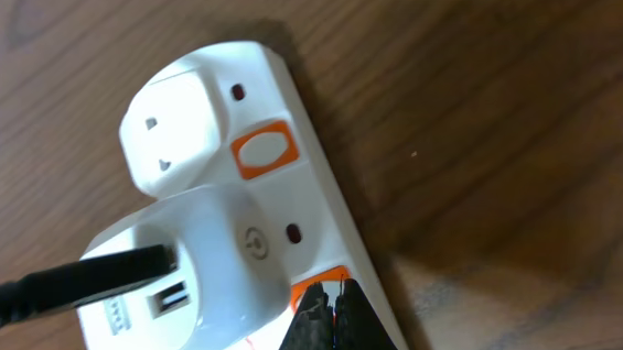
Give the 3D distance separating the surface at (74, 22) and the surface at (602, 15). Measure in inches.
10.1 inches
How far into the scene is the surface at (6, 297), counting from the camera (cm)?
6.8 centimetres
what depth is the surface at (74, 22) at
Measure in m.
0.214 metres
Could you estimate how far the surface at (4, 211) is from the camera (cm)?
24.0 centimetres
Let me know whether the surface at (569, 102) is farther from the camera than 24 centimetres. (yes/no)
no
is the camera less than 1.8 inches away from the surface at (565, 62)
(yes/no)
no
